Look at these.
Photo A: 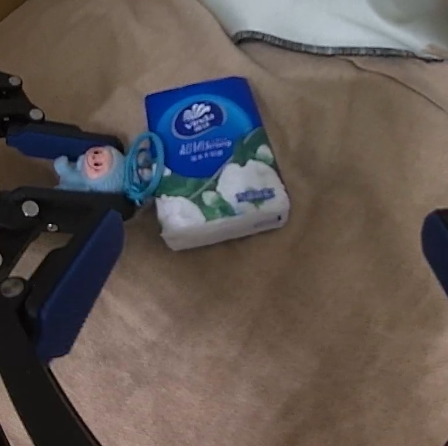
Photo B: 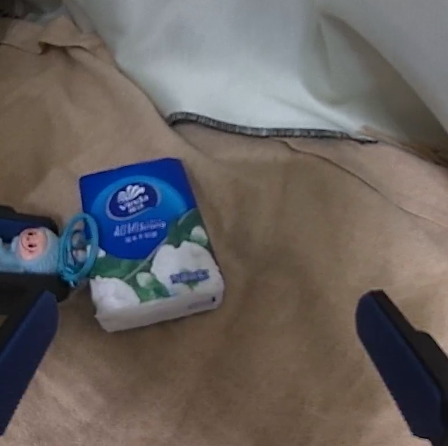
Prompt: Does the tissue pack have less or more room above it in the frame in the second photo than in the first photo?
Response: More.

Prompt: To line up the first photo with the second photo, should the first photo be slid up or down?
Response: Down.

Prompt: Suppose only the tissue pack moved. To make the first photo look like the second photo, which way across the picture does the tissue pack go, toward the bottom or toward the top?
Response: Toward the bottom.

